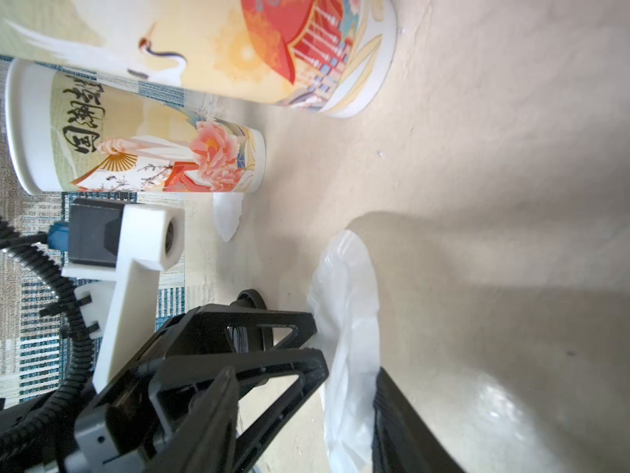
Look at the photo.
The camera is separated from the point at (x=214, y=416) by 7.7cm.
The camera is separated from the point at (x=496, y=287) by 9.9cm.
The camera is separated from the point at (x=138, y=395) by 12.3cm.
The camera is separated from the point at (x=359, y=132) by 15.3cm.
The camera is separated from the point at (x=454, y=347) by 11.1cm.
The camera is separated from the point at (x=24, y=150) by 15.5cm.
